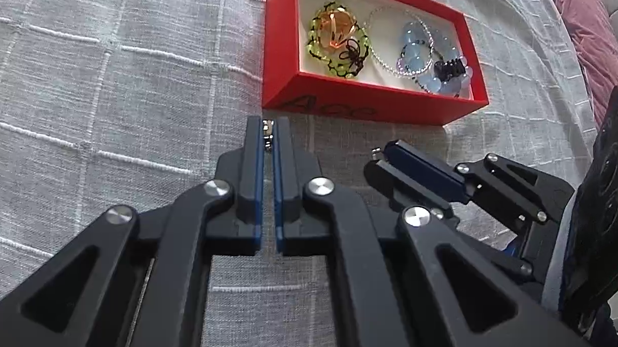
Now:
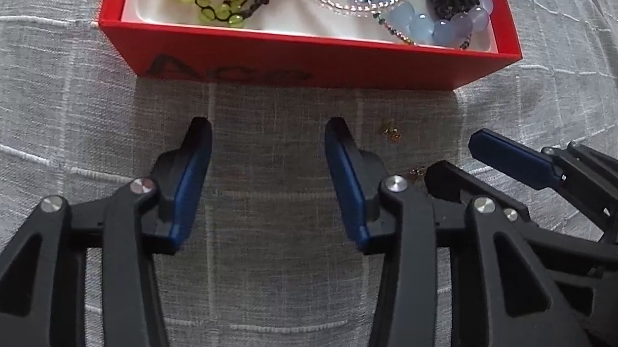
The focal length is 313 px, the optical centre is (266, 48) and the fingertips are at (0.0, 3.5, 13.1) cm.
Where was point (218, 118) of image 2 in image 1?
[316, 138]
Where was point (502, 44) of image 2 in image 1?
[476, 95]
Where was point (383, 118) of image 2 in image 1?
[405, 141]
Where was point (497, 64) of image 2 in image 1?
[470, 108]
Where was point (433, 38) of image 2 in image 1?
[440, 92]
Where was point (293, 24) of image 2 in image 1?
[372, 80]
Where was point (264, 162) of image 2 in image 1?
[341, 167]
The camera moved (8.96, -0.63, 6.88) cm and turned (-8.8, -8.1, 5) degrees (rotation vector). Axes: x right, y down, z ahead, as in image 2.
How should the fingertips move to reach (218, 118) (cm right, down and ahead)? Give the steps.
In image 1: (316, 138)
Lens distortion: small
With the camera's turn undone = (316, 138) rotated by (8.8, 8.1, -5) degrees = (366, 83)
Parallax in x = 366 − 218 = 148 px
Pixels from centre = 366 − 266 = 100 px
Depth = (focal length × move right − pixels from centre × move ahead) ÷ parallax = (313 × 8.96 − 100 × 6.88) ÷ 148 = (2804.48 − 688) ÷ 148 = 2116.48 ÷ 148 = 14.3 cm
Right of the camera = (x − centre x) × depth ÷ focal length = (218 − 266) × 14.3 ÷ 313 = -2.2 cm
Down from the camera = (y − centre y) × depth ÷ focal length = (118 − 48) × 14.3 ÷ 313 = 3.2 cm
From the fingertips = (right, down, depth) − fingertips = (-2.2, 3.2, 14.3) − (0.0, 3.5, 13.1) = (-2.2, -0.3, 1.2) cm
Would the fingertips close on that exact spot? maybe
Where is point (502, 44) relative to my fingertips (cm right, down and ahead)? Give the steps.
In image 1: (476, 95)
Lens distortion: too large to triangulate
Estimated depth ≈ 12.4 cm
Right of the camera ≈ 11.8 cm
Down from the camera ≈ -0.2 cm
From the fingertips = (right, down, depth) − fingertips = (11.8, -0.2, 12.4) − (0.0, 3.5, 13.1) = (11.8, -3.7, -0.7) cm
Would the fingertips close on that exact spot? no
